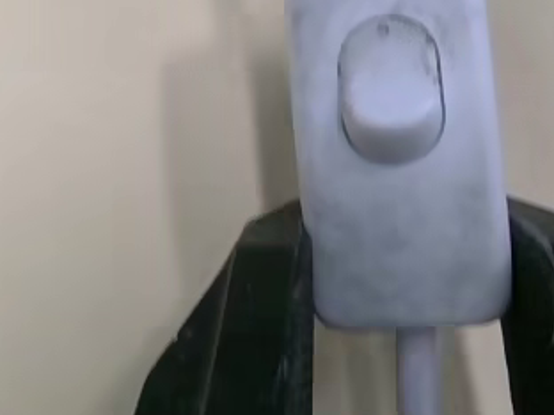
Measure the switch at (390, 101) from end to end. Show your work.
True size ≈ 1.7 cm
Edge pixels: (383, 16), (396, 161)
Size in the image = √((396 − 383)² + (161 − 16)²) = 146 px
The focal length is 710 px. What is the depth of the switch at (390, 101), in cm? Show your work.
Depth = focal length × true size ÷ size in the image = 710 × 1.7 ÷ 146 = 8.3 cm
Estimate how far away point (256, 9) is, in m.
0.124
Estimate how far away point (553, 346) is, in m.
0.071
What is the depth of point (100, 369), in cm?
9.9
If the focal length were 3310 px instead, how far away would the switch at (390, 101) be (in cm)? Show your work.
Depth = focal length × true size ÷ size in the image = 3310 × 1.7 ÷ 146 = 38.5 cm
